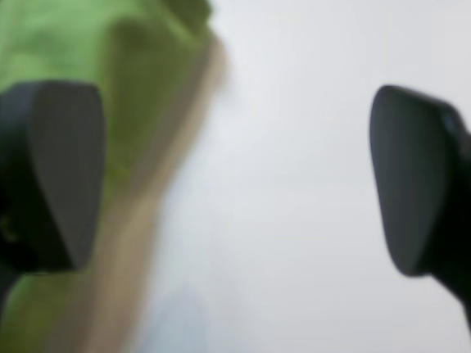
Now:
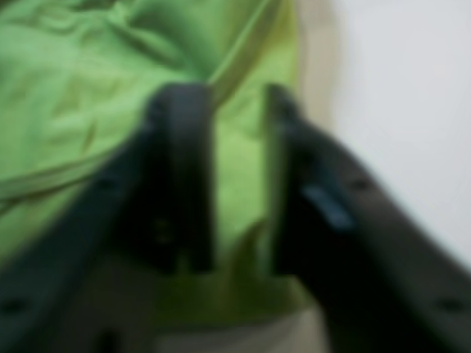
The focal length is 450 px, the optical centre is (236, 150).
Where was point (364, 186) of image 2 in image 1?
on the gripper
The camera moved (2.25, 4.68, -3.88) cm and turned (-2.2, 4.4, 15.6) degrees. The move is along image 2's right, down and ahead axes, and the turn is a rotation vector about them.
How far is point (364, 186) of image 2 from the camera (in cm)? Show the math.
Match in image 1: it moves with the camera, so can't triangulate
Depth by eye: about 8.2 cm
